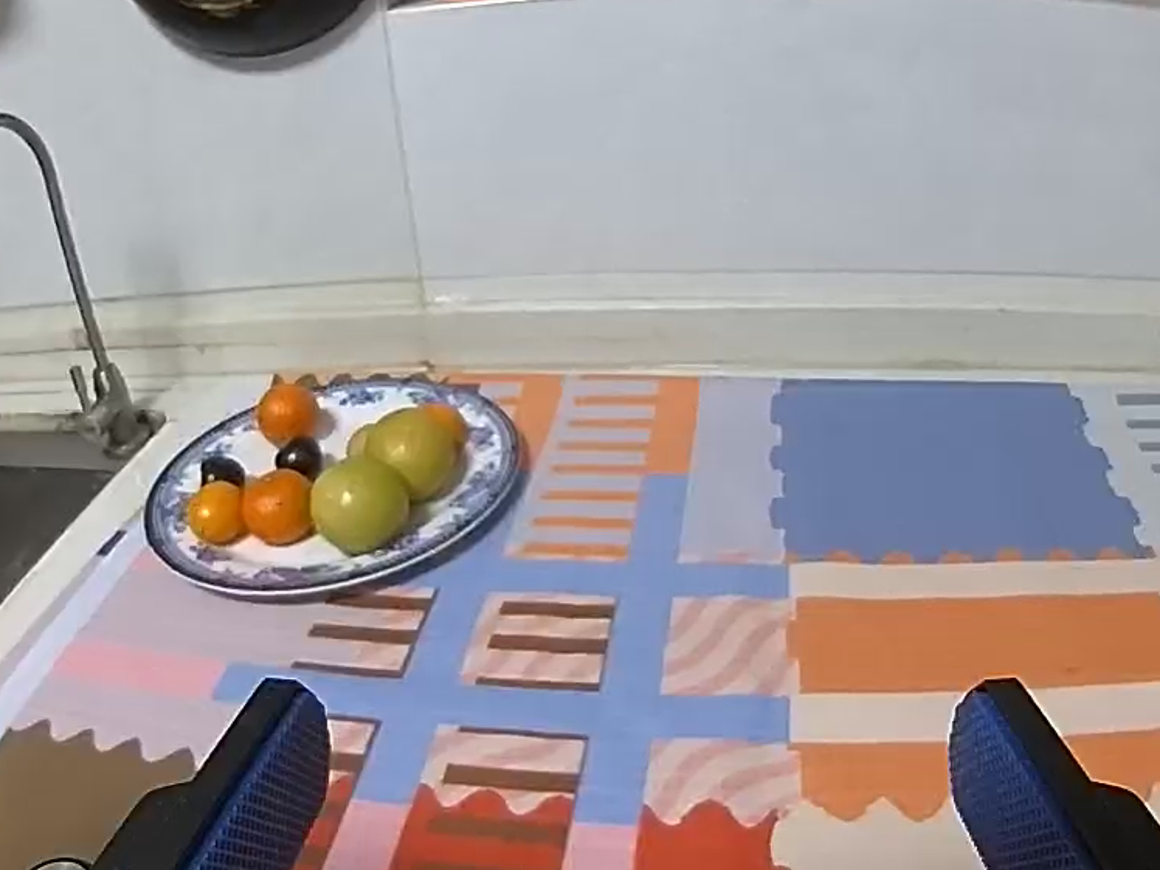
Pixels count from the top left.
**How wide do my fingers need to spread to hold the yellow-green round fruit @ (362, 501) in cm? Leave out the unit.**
4.7

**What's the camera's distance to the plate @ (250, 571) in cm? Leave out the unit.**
44.4

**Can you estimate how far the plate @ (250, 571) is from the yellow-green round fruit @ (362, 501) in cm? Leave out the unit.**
7.0

